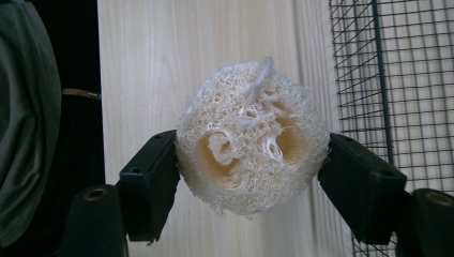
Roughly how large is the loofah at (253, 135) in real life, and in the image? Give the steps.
Physical size ≈ 5.0 cm
Edge pixels: (204, 200), (293, 84)
Apparent size = sqrt((293 - 204)^2 + (200 - 84)^2) = 146 px
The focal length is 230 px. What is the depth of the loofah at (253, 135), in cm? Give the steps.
Depth = focal length * physical size / apparent size = 230 * 5.0 / 146 = 7.9 cm
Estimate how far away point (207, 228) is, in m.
0.233
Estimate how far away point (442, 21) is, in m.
0.237
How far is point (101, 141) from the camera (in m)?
0.347
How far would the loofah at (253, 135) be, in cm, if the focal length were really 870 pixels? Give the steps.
Depth = focal length * physical size / apparent size = 870 * 5.0 / 146 = 29.8 cm
